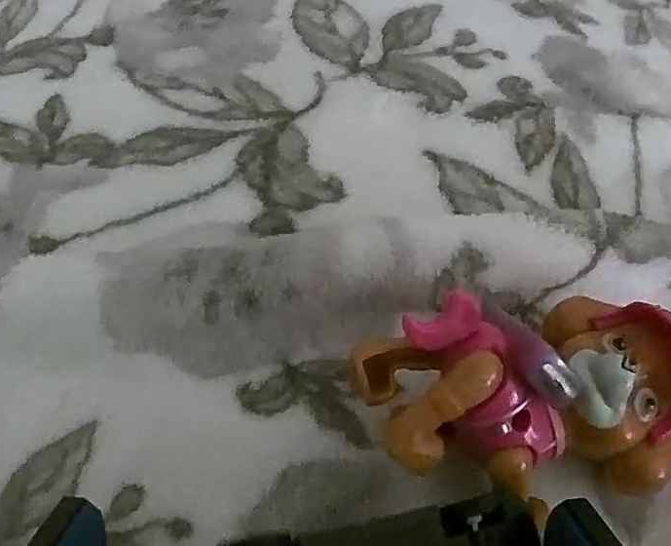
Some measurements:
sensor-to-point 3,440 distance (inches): 4.8
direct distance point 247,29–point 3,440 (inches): 6.0
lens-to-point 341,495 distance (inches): 5.0
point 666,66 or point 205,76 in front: point 205,76
